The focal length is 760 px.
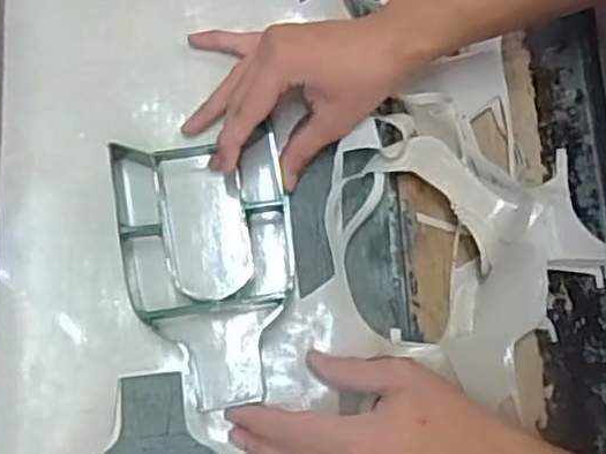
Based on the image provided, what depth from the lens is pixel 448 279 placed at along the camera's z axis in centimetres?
52.8

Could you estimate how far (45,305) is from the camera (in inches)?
19.99

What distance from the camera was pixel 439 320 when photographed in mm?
517

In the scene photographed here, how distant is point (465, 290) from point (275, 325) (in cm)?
13.0

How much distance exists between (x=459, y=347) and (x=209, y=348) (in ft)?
0.540

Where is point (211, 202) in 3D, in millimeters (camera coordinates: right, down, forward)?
(-64, -17, 532)

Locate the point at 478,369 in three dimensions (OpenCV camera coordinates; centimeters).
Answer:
(11.4, 9.2, 49.3)

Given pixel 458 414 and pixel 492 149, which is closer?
pixel 458 414

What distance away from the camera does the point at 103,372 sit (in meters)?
0.499

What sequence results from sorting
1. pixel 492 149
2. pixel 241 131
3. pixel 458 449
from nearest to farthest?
pixel 458 449 < pixel 241 131 < pixel 492 149

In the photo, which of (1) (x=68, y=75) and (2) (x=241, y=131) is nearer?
(2) (x=241, y=131)

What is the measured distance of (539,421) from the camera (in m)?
0.501

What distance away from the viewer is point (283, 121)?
1.762ft

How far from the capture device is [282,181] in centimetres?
53.0

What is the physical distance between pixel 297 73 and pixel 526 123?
180 mm

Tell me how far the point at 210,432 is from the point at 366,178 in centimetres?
20.0

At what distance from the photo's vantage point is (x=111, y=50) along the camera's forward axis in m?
0.553

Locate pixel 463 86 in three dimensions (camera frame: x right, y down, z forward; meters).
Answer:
(0.114, -0.100, 0.542)

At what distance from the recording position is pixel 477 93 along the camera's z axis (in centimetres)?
54.3

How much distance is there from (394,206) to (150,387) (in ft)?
0.696

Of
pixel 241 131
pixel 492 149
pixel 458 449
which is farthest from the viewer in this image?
pixel 492 149

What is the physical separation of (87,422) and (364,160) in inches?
9.95
